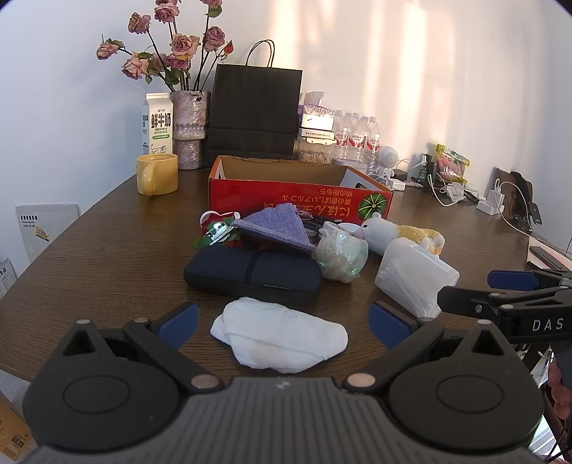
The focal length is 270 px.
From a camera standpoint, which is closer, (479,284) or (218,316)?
(218,316)

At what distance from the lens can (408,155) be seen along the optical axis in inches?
37.48

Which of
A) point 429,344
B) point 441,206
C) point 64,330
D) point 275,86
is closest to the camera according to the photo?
point 429,344

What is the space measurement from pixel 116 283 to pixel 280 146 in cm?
62.4

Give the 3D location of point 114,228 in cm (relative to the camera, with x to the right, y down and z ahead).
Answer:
(-27.4, -1.5, 37.0)

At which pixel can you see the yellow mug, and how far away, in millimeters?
(157, 175), 503 millimeters

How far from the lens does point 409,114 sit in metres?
0.876

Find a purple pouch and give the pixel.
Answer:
(273, 228)

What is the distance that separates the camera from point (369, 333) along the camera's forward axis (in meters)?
0.238

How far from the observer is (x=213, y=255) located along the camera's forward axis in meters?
0.284

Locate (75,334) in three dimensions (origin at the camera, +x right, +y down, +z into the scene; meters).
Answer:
(-0.072, 0.034, 0.067)

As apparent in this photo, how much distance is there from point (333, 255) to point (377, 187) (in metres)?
0.298

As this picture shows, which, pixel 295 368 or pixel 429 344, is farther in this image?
pixel 295 368

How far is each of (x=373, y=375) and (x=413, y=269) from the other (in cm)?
22.2

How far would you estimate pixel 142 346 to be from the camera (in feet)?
0.231

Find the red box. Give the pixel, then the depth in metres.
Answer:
(300, 200), 0.442 metres

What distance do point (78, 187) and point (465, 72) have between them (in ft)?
5.543

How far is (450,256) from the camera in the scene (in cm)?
41.4

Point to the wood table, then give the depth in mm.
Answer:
[107,250], 313 mm

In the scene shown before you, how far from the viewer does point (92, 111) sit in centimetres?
69.3

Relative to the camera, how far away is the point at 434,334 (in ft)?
0.254

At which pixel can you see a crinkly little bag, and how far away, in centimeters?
(339, 259), 28.3 centimeters

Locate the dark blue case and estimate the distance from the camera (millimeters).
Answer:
(252, 273), 261 millimeters
